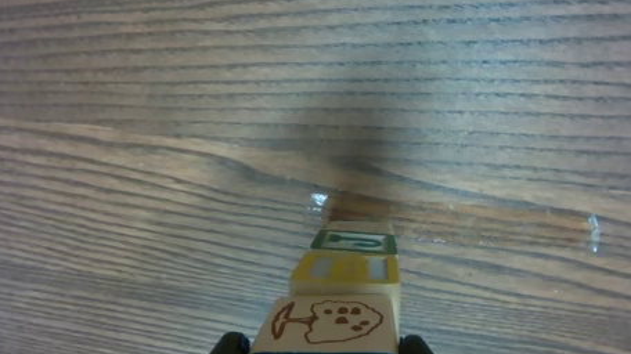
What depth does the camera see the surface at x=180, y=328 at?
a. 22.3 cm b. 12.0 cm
a. 22.3 cm
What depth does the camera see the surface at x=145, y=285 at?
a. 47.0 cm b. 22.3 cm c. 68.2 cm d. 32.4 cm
b. 22.3 cm
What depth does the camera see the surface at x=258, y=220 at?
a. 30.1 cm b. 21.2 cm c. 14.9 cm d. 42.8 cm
b. 21.2 cm
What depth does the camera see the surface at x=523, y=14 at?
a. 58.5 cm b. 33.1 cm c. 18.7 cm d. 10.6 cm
c. 18.7 cm
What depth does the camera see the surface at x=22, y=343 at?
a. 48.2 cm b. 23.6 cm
b. 23.6 cm
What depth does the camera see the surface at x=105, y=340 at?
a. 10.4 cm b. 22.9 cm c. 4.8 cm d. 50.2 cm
b. 22.9 cm
